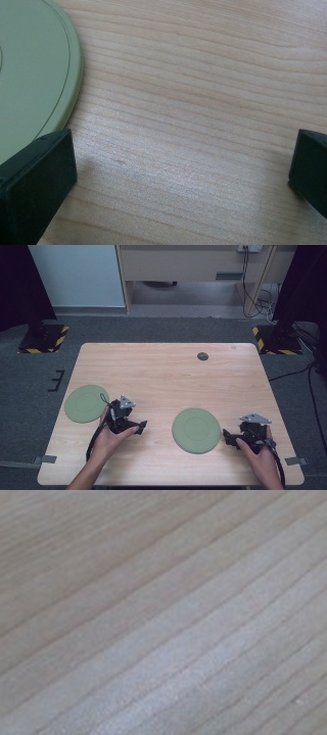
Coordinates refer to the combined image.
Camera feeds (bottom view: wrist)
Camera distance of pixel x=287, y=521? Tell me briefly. The distance between the lens and pixel x=287, y=521 is 16.8 cm.
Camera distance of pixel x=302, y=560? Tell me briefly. The distance between the lens and pixel x=302, y=560 is 16.0 cm.
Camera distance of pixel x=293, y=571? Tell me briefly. The distance between the lens and pixel x=293, y=571 is 15.8 cm.
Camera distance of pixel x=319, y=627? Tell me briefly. The distance between the lens and pixel x=319, y=627 is 14.9 cm.
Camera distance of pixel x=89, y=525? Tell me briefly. The distance between the lens and pixel x=89, y=525 is 15.8 cm.
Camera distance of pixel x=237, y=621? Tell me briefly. The distance between the lens and pixel x=237, y=621 is 14.6 cm.
